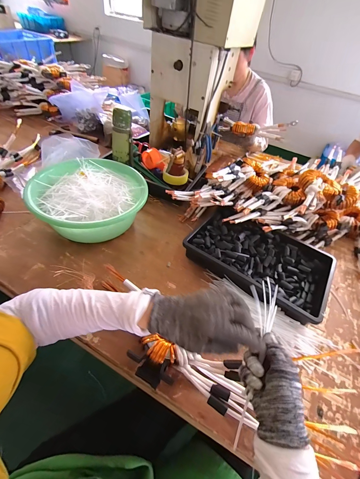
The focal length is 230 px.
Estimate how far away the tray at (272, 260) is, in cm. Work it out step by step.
Edge pixels: (183, 239), (323, 318)
True size ≈ 46.0 cm
Size in pixels = √((323 - 183)² + (318 - 239)²) = 161 px
Distance from the camera = focal length × true size / size in pixels = 230 × 46.0 / 161 = 65.7 cm
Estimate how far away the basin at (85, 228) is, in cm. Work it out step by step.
Edge pixels: (22, 198), (147, 198)
True size ≈ 36.9 cm
Size in pixels = 147 - 22 = 125 px
Distance from the camera = focal length × true size / size in pixels = 230 × 36.9 / 125 = 67.9 cm
